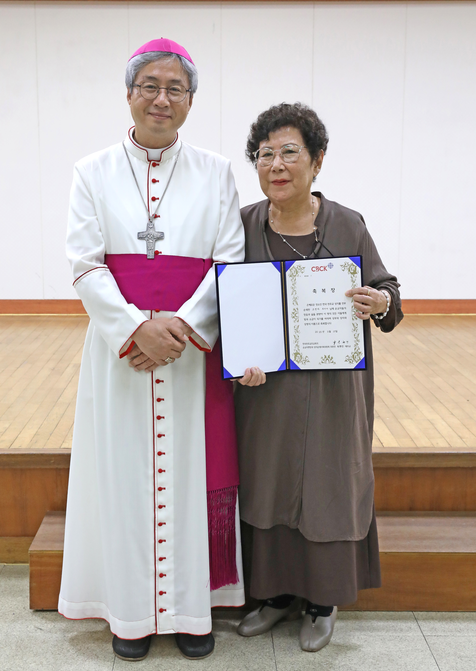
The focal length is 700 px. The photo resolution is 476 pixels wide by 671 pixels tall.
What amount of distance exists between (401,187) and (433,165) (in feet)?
0.96

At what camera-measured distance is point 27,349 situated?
171 inches

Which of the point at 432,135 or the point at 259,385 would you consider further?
the point at 432,135

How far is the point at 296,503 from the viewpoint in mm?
2021

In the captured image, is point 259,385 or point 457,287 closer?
point 259,385

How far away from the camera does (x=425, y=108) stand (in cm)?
544

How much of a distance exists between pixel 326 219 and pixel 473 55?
415 cm

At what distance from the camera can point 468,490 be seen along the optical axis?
262cm

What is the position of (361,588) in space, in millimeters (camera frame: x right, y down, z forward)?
(370, 755, 2118)

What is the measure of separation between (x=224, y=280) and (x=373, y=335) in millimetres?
3181

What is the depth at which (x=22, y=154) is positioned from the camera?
5.39m

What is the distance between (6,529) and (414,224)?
4102 millimetres

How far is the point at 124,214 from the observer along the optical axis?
194 centimetres

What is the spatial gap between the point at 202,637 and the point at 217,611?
0.25m

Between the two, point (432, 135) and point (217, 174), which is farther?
point (432, 135)

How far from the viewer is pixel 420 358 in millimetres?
4214

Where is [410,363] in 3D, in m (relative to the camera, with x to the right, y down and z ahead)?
(1.00, 0.16, 4.11)

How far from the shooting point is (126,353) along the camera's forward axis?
6.21 feet

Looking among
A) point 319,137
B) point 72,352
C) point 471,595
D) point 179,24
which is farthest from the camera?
point 179,24

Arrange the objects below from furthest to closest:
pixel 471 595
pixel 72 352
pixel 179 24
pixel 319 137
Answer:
pixel 179 24 → pixel 72 352 → pixel 471 595 → pixel 319 137

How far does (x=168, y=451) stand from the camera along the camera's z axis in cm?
199

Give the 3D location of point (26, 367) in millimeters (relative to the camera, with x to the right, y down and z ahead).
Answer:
(-1181, 179, 3894)

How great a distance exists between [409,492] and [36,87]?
4.25 metres
